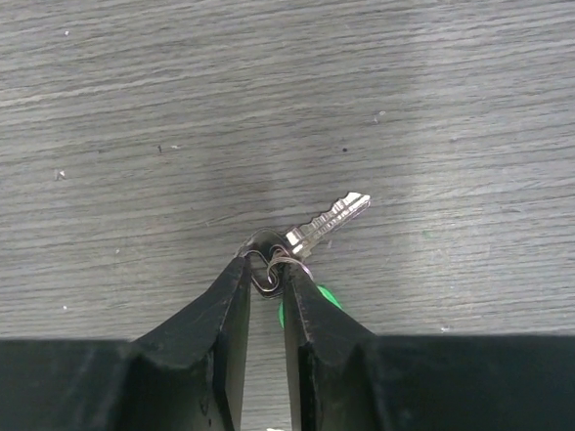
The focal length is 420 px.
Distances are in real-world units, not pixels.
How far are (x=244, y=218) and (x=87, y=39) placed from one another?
0.083m

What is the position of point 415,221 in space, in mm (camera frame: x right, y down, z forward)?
(45, 2, 151)

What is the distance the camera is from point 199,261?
156 millimetres

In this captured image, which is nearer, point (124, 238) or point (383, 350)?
point (383, 350)

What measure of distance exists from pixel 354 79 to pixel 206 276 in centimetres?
8.8

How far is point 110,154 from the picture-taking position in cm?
15.1

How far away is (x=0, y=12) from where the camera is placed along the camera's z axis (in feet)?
0.475

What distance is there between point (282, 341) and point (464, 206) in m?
0.082

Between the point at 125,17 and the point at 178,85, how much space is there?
0.096ft

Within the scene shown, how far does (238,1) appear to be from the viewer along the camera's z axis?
14.2 cm

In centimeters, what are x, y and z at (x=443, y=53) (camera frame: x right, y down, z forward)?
(5.2, -5.4, 14.2)

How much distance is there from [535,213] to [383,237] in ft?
0.173

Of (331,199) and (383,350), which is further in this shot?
(331,199)

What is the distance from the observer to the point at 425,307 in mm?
156

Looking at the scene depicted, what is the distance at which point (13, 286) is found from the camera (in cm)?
16.1

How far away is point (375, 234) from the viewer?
15.3 centimetres

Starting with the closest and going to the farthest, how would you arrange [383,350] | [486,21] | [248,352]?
[383,350]
[486,21]
[248,352]

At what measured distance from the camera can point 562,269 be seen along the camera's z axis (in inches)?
6.00

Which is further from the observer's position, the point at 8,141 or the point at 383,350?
the point at 8,141

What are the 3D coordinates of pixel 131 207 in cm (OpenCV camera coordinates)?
(-5.8, -0.3, 15.4)

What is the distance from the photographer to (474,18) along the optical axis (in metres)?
0.140

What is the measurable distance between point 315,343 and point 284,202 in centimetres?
8.0

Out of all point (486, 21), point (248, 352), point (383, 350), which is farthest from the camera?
point (248, 352)
